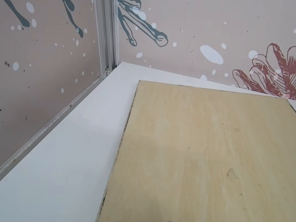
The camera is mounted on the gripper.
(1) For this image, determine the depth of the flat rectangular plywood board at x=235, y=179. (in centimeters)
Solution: The depth is 22.7 cm.
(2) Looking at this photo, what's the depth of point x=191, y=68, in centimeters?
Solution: I'd say 50.1 cm.
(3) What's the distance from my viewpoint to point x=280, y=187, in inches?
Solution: Maybe 8.8 in.
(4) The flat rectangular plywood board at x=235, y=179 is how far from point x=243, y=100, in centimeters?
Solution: 18.7 cm or so.
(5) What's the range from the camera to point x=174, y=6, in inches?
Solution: It's 17.5 in away.
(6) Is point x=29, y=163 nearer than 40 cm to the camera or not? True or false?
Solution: true
